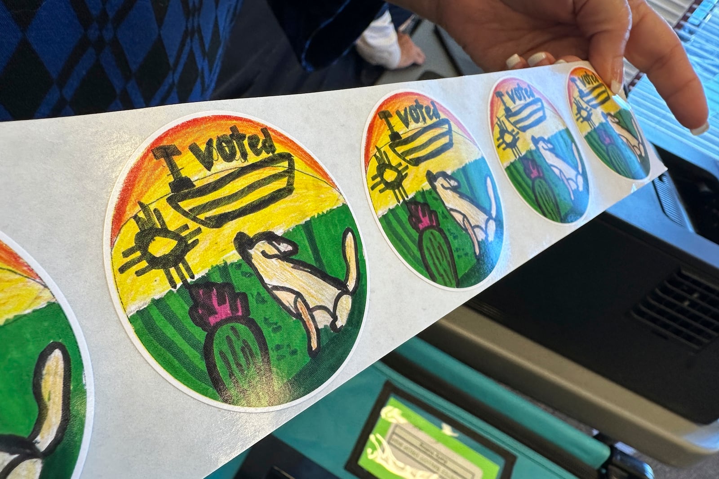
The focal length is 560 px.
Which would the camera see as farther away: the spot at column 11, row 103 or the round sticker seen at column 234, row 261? spot at column 11, row 103
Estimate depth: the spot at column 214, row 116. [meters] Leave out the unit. 0.100
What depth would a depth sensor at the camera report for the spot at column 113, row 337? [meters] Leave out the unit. 0.081
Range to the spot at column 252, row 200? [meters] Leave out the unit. 0.097
